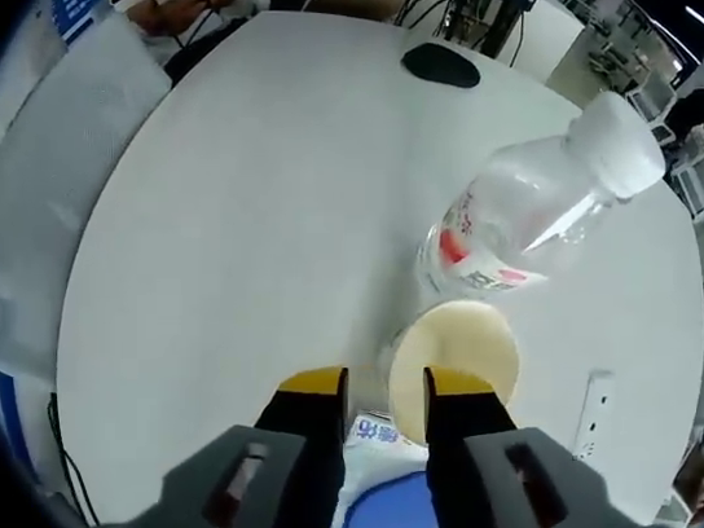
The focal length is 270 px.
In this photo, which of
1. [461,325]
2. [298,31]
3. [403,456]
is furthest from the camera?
[298,31]

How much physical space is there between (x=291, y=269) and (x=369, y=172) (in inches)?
4.14

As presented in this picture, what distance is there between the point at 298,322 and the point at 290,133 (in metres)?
0.170

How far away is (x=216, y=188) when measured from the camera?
0.214 meters

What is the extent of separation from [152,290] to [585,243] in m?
0.436

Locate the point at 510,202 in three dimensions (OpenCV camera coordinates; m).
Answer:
(0.056, -0.021, 0.083)

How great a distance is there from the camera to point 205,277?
0.194m

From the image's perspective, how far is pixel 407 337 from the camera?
4.47 inches

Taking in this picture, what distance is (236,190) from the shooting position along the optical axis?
214 mm

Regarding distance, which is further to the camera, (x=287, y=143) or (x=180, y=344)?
(x=287, y=143)

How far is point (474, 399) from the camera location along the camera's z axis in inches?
3.13

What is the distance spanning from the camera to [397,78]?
26.5 cm

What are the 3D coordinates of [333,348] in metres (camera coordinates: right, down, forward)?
(-0.014, 0.060, 0.187)

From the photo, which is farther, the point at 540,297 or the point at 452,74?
the point at 452,74

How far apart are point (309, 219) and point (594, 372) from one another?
0.324m

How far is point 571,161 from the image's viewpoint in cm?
5.9

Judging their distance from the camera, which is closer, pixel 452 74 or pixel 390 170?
pixel 390 170

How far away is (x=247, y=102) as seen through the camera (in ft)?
0.797

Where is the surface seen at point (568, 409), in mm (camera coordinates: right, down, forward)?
(204, 150, 174)

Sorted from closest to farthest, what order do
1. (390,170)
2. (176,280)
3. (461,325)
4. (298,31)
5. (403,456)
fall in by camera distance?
(461,325) → (403,456) → (176,280) → (390,170) → (298,31)

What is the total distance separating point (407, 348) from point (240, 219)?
0.166 meters

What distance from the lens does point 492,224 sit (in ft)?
0.304

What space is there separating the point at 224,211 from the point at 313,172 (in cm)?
8.4
